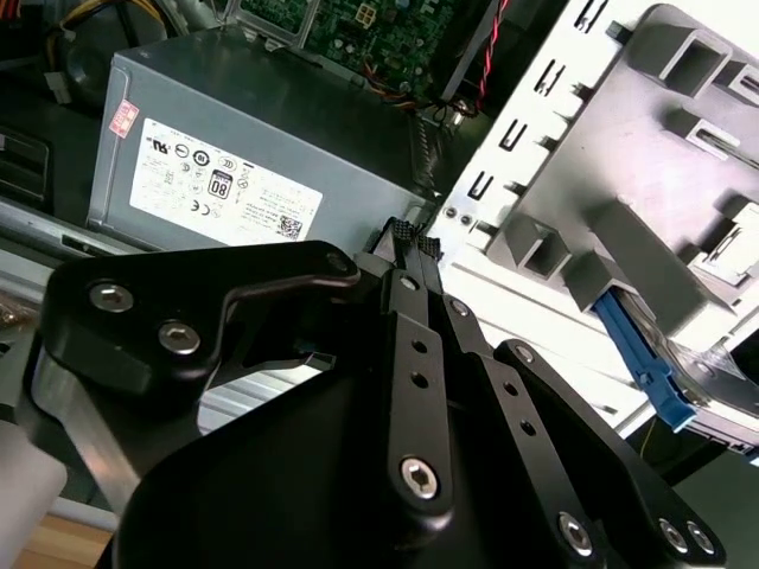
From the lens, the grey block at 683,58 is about 28.9 cm away.
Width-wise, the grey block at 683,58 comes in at 3.7 cm.
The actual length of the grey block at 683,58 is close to 5.3 cm.
